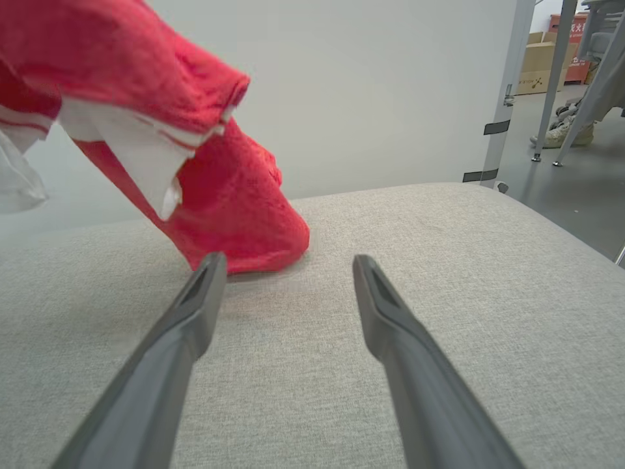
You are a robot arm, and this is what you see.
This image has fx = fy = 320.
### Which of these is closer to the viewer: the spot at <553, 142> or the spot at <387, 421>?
spot at <387, 421>

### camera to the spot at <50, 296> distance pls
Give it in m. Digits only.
0.286

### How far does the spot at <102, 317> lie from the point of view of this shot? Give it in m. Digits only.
0.260

